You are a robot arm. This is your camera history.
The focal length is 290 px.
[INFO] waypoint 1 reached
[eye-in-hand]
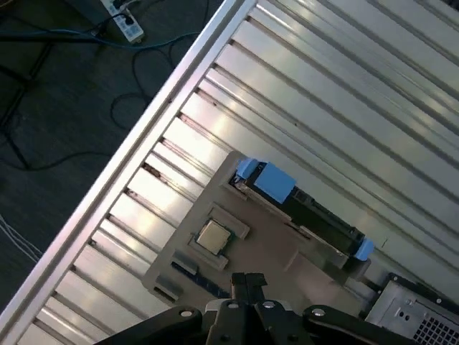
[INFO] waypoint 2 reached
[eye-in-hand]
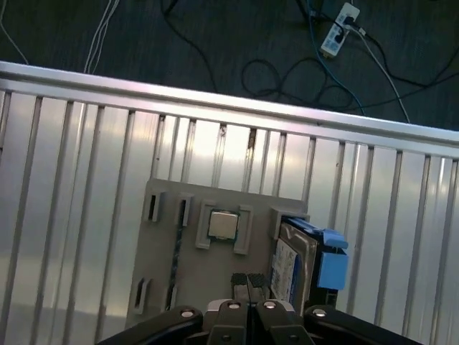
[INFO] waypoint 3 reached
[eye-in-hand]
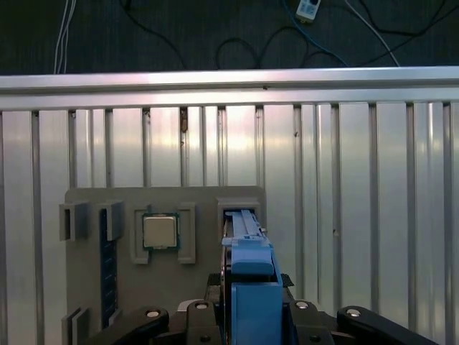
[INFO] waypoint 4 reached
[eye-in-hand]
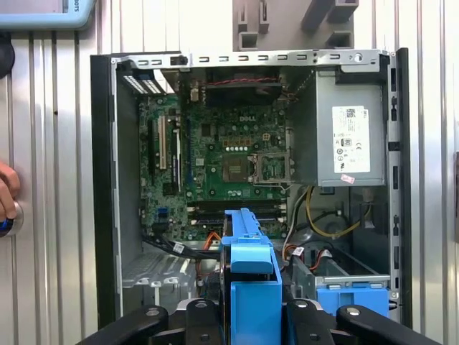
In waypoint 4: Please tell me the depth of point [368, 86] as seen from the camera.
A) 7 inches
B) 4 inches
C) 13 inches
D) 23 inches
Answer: C
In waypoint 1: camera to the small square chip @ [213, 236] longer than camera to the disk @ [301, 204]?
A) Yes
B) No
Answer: A
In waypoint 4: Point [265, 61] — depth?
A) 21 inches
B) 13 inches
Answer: B
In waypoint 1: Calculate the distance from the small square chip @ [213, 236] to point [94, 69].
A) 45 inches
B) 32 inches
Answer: A
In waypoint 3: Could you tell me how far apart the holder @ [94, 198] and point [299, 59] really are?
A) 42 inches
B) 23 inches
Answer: A
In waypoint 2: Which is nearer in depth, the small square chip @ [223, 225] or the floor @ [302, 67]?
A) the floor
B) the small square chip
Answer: B
